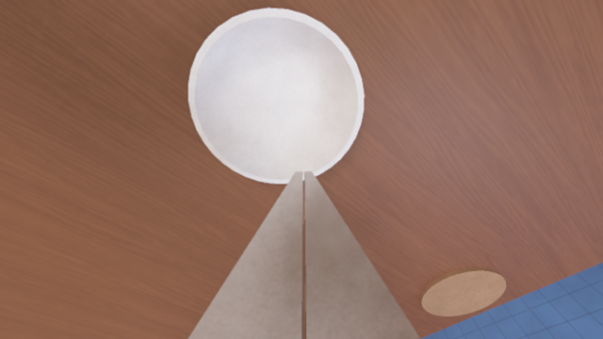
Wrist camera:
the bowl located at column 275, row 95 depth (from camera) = 13 cm.
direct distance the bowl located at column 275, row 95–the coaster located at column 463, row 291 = 28 cm.
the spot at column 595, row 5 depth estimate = 12 cm.
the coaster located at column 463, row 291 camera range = 25 cm.
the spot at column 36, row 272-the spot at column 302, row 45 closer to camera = The spot at column 302, row 45.
